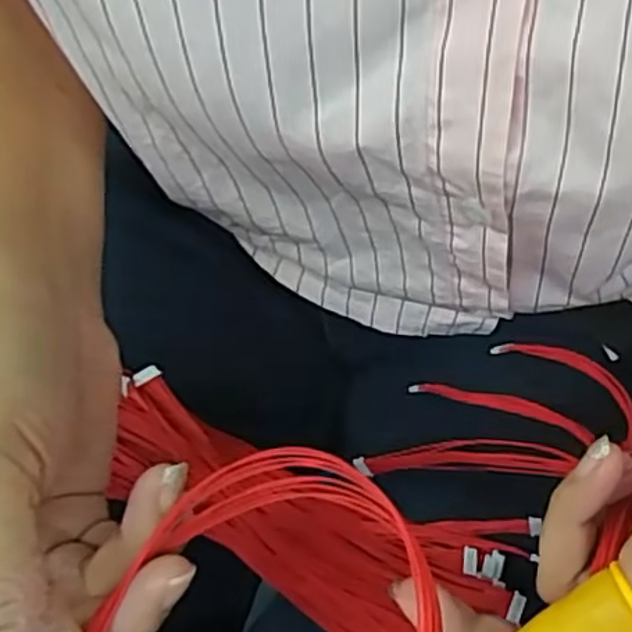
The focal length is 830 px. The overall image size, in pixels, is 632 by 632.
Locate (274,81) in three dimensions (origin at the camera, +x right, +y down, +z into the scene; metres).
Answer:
(-0.010, -0.067, 0.253)

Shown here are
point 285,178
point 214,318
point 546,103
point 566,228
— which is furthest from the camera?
point 214,318

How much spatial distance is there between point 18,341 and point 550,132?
6.27 inches

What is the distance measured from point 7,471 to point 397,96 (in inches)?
5.75

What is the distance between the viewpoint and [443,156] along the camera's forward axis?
25.1 cm

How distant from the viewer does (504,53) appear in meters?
0.225

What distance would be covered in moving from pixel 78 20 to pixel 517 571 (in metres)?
0.248

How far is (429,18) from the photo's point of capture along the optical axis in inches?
9.08

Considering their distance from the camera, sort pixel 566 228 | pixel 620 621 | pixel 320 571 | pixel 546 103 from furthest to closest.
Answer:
pixel 320 571
pixel 566 228
pixel 546 103
pixel 620 621

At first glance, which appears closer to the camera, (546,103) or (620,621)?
(620,621)

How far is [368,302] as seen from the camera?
38.9 centimetres

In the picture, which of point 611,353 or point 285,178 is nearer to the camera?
point 285,178

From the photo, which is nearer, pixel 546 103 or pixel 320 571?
pixel 546 103

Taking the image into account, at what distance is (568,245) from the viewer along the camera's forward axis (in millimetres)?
272

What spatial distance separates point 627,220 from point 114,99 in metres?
0.180

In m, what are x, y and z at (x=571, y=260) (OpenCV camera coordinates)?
(0.089, -0.020, 0.280)

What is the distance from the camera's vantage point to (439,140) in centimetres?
24.8

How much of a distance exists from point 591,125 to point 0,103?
8.08 inches

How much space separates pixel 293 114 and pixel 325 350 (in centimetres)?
20.0

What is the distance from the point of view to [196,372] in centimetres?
41.8

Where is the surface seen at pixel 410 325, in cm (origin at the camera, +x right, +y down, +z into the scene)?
(4.5, 0.5, 38.8)

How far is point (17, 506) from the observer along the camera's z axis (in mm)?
227

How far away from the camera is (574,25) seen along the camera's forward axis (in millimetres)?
214
